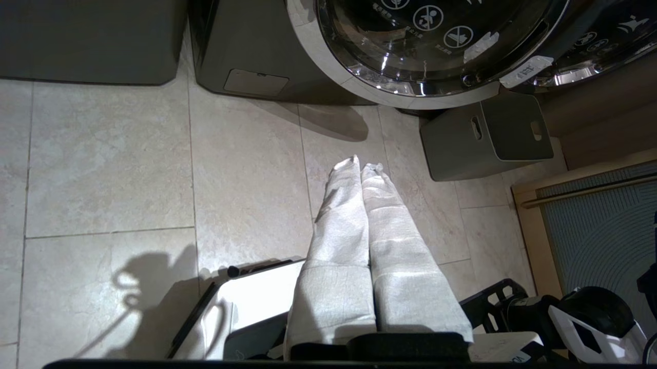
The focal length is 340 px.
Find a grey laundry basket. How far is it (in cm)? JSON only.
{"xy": [480, 140], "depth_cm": 112.6}
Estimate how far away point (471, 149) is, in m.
1.156
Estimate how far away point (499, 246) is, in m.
1.433
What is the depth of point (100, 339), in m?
0.731
